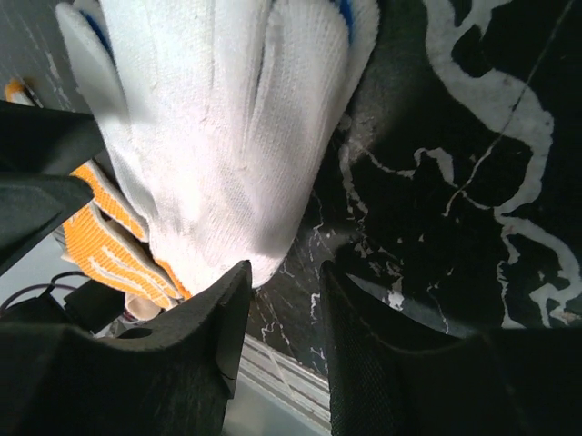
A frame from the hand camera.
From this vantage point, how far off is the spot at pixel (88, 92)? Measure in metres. 0.174
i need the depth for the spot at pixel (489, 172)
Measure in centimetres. 8.8
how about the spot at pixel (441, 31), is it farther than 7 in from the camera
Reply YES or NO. NO.
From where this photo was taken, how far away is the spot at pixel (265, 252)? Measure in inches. 6.1
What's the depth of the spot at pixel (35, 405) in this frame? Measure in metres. 0.029
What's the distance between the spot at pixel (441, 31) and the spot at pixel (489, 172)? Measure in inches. 1.4
